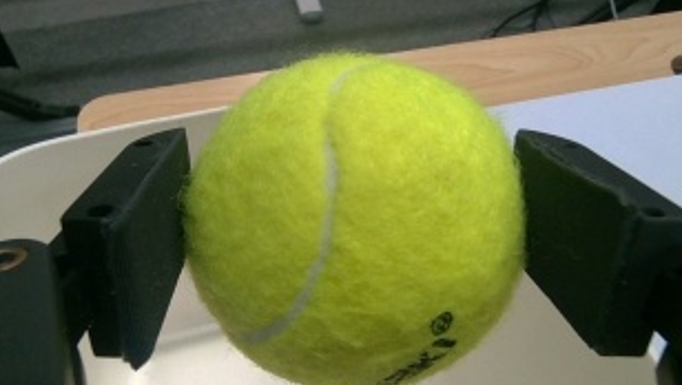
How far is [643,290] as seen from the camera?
81 millimetres

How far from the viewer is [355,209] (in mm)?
80

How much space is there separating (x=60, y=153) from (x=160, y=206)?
91mm

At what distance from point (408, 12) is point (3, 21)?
128.9 centimetres

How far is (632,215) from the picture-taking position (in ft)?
0.26

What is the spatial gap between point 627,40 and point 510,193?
19.16 inches

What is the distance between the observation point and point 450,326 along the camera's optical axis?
0.09 metres

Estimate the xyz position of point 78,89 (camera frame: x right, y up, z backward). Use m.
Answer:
(-0.735, 0.288, -1.314)

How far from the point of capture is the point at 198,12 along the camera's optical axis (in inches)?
60.36

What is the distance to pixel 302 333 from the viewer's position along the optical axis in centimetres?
8.5

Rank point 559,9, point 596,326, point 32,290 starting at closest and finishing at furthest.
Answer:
point 32,290 → point 596,326 → point 559,9

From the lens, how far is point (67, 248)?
0.07m

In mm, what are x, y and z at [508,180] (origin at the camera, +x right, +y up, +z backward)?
(32, 2, -95)

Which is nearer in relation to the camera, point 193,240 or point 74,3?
point 193,240

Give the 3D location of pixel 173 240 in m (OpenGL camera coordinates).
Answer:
(-0.034, -0.010, -0.097)

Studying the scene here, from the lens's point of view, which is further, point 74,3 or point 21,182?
point 74,3

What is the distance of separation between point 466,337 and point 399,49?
148.5cm

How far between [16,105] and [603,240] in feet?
4.70

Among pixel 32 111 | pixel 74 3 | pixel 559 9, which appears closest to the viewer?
pixel 32 111

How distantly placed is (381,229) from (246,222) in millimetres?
25

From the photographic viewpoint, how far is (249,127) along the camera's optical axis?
3.53 inches

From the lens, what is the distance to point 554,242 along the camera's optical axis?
9.6 cm

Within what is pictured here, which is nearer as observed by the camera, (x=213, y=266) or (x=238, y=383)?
(x=213, y=266)
